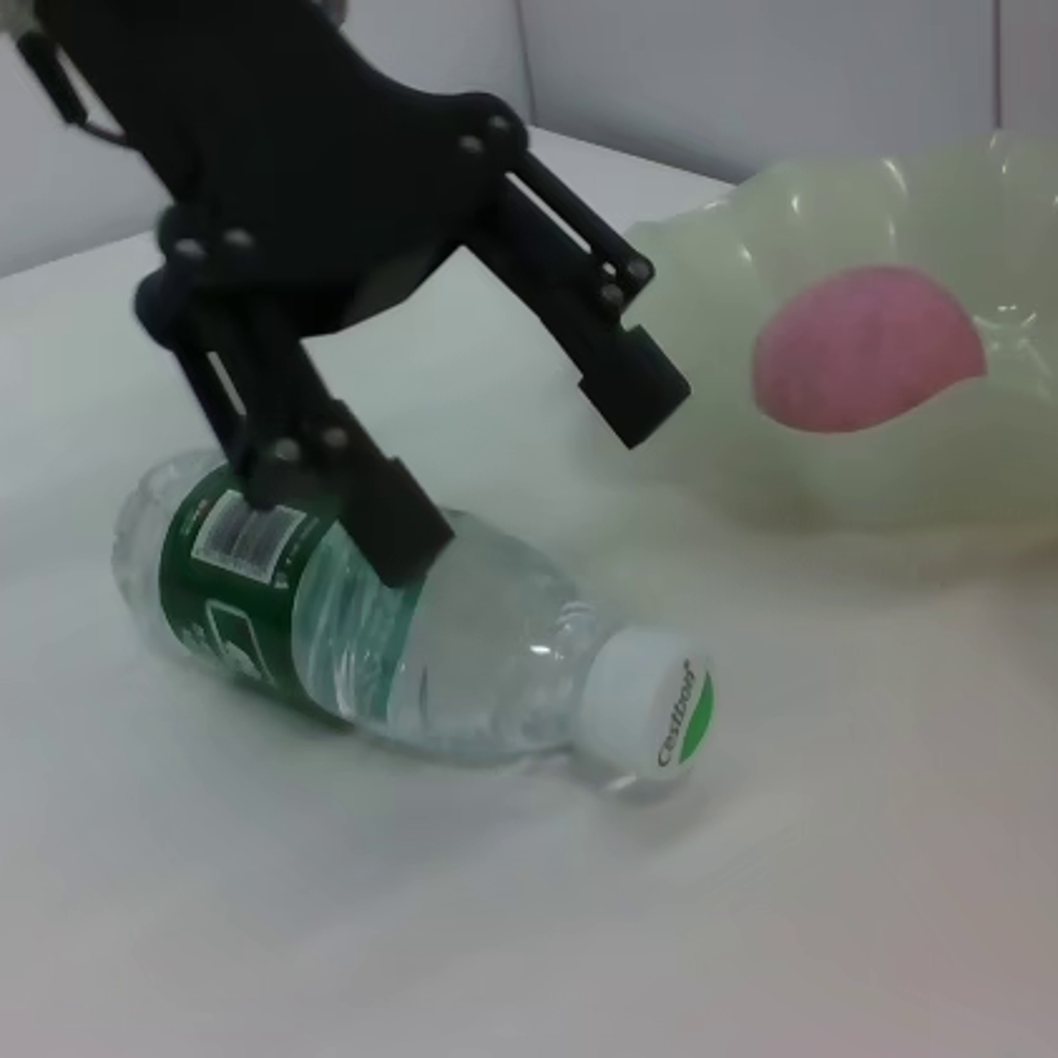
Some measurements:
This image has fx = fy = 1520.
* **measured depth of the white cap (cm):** 33.0
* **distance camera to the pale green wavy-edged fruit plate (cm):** 53.0
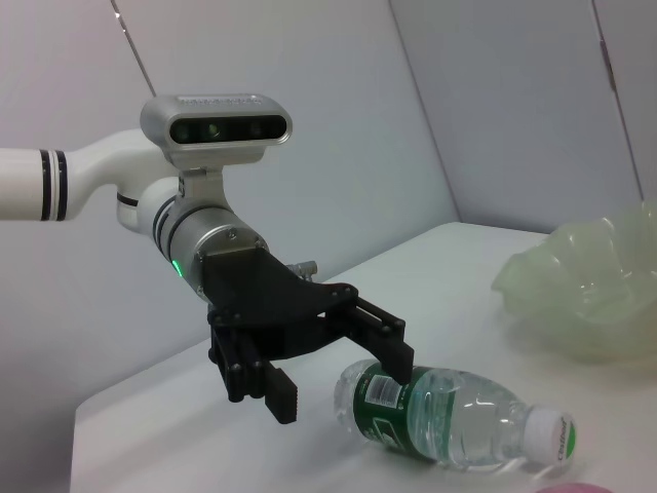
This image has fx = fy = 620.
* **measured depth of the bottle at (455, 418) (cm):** 39.5
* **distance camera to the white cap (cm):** 35.5
